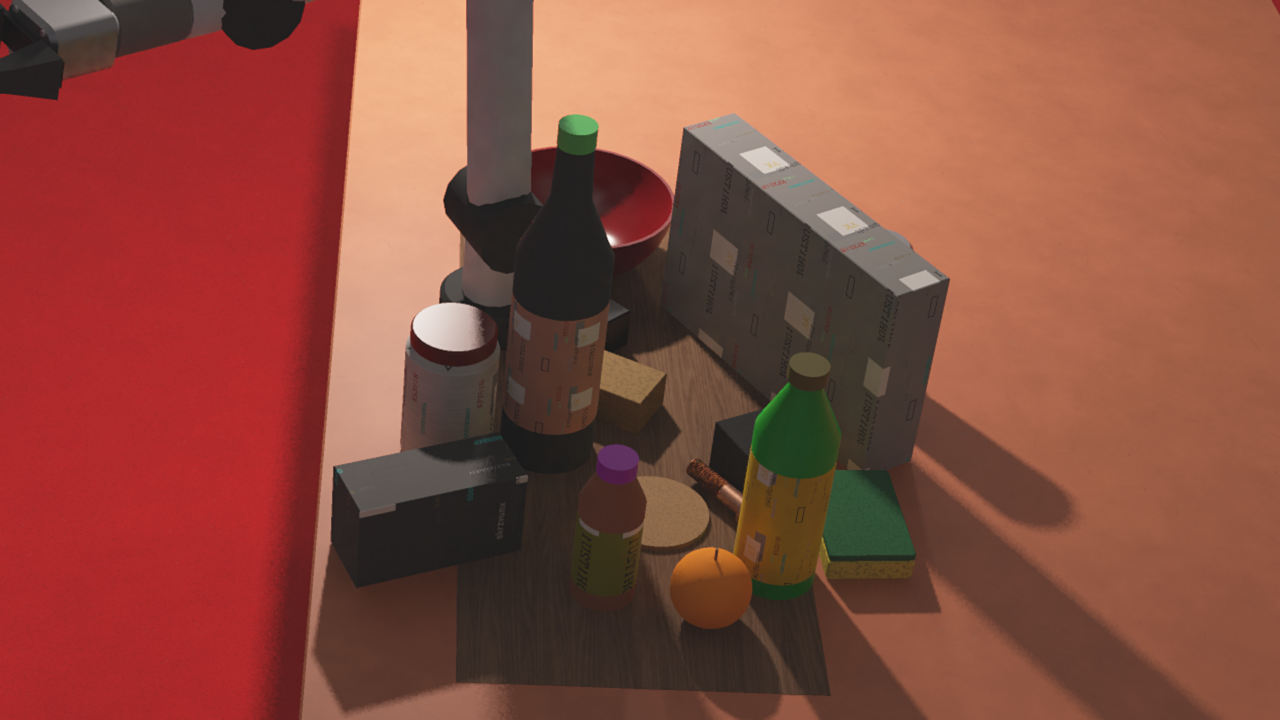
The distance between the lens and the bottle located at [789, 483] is 1.78m.
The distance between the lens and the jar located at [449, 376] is 1.86m.
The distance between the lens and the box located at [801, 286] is 1.96m.
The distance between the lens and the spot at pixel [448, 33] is 2.50m.
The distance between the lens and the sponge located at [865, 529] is 1.88m.
